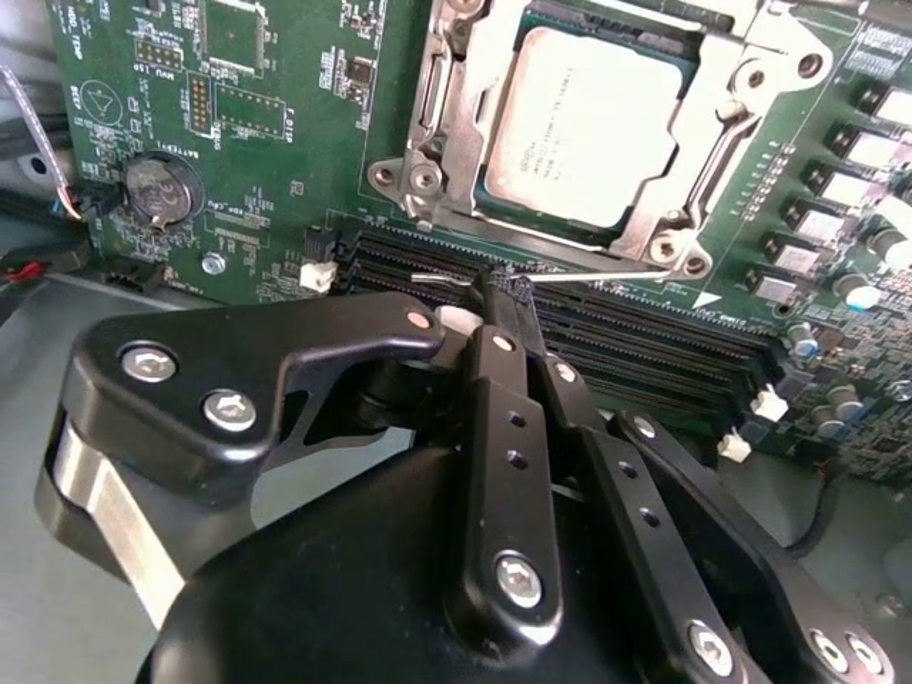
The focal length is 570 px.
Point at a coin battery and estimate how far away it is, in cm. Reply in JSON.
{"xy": [153, 188], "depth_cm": 16.9}
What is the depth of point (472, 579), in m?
0.06
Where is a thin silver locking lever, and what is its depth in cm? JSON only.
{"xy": [614, 274], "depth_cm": 16.8}
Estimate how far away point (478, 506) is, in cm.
7.2
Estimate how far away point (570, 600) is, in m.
0.07
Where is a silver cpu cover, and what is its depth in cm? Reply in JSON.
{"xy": [460, 137], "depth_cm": 14.5}
